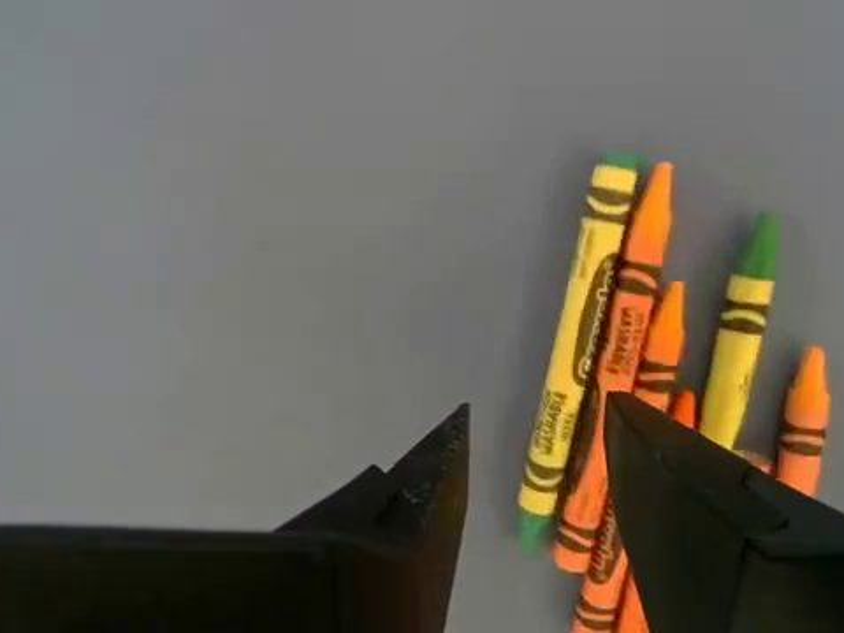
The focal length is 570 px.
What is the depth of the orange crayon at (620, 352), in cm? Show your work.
Real size ≈ 9.4 cm
Endpoints: (568, 571), (665, 164)
Size in the image = √((665 − 568)² + (571 − 164)²) = 418 px
Depth = focal length × real size ÷ size in the image = 570 × 9.4 ÷ 418 = 12.8 cm
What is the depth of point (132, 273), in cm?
12.9
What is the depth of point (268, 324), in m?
0.130
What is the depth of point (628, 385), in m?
0.122
